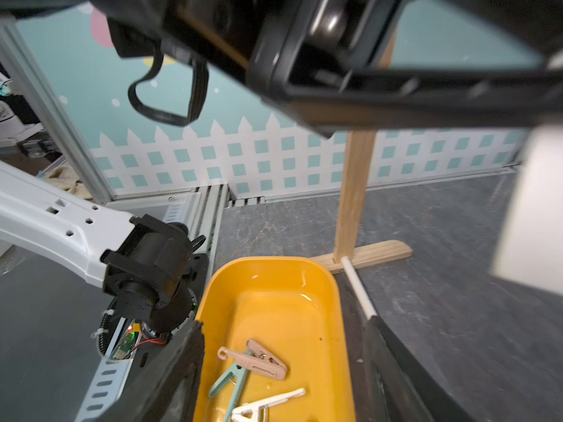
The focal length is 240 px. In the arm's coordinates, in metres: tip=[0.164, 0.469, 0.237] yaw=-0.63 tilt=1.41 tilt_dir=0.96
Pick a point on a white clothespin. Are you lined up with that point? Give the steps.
White clothespin: at (270, 402)
Spot straight below the gripper: below the picture
Gap right in the picture: about -0.026 m
Gap up in the picture: about 0.041 m
Picture right, in the arm's axes = (cos(yaw), sin(yaw)) = (cos(-0.63), sin(-0.63)) = (0.808, -0.589)
Picture up, in the arm's axes = (-sin(yaw), cos(yaw)) = (0.589, 0.808)
Move = gap right * picture right + gap up * picture up = -0.026 * (0.808, -0.589) + 0.041 * (0.589, 0.808) = (0.003, 0.048) m
Target = tip + move = (0.164, 0.469) + (0.003, 0.048) = (0.167, 0.517) m
Length of the move = sqrt(0.003^2 + 0.048^2) = 0.048 m
Lined up (within 0.02 m)? 0.048 >= 0.02, so no
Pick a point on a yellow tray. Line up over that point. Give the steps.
Yellow tray: at (270, 301)
Spot straight below the gripper: below the picture
Gap right in the picture: about -0.031 m
Gap up in the picture: about 0.154 m
Picture right, in the arm's axes = (cos(yaw), sin(yaw)) = (cos(-0.63), sin(-0.63)) = (0.808, -0.589)
Picture up, in the arm's axes = (-sin(yaw), cos(yaw)) = (0.589, 0.808)
Move = gap right * picture right + gap up * picture up = -0.031 * (0.808, -0.589) + 0.154 * (0.589, 0.808) = (0.066, 0.143) m
Target = tip + move = (0.164, 0.469) + (0.066, 0.143) = (0.230, 0.612) m
Length of the move = sqrt(0.066^2 + 0.143^2) = 0.157 m
Lined up before the move (within 0.02 m)? 0.157 >= 0.02, so no
